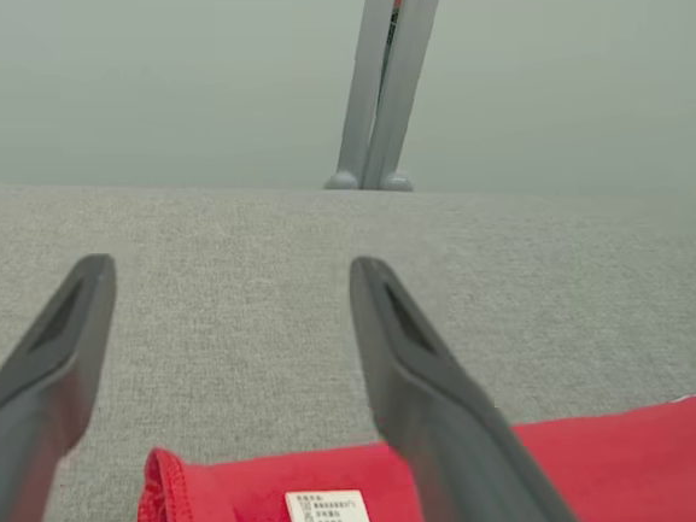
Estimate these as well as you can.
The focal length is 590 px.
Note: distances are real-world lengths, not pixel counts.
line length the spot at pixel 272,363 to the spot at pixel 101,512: 9.5cm.
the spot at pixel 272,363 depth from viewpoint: 25.9cm.
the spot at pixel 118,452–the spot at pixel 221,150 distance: 52.3cm.
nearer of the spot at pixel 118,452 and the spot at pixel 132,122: The spot at pixel 118,452.
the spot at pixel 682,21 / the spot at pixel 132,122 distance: 61.5cm.
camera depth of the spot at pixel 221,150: 68.6cm.
